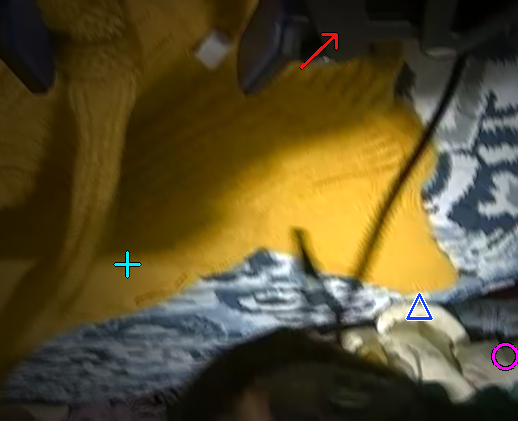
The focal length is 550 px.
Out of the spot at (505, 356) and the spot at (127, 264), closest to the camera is the spot at (127, 264).
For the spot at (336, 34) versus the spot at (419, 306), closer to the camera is the spot at (336, 34).
